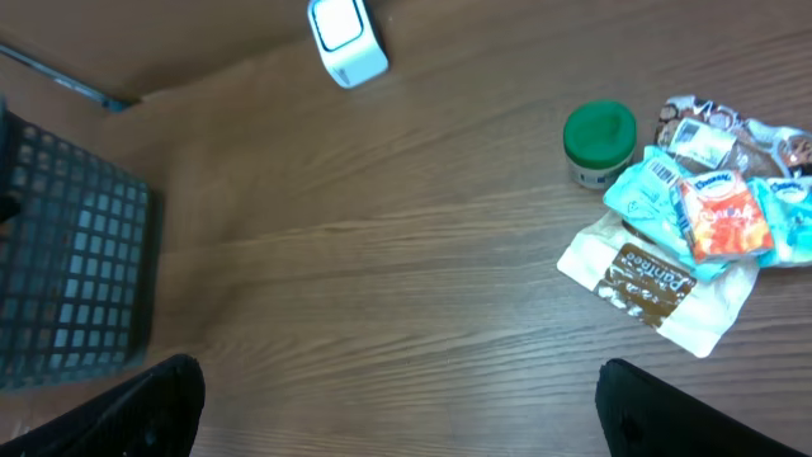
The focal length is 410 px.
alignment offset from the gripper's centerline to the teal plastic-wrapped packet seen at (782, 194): 31.2cm to the right / 4.5cm down
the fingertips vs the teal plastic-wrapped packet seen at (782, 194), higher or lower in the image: lower
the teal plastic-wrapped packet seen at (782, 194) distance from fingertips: 40.1cm
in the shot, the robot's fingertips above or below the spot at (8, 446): above
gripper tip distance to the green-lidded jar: 37.8cm
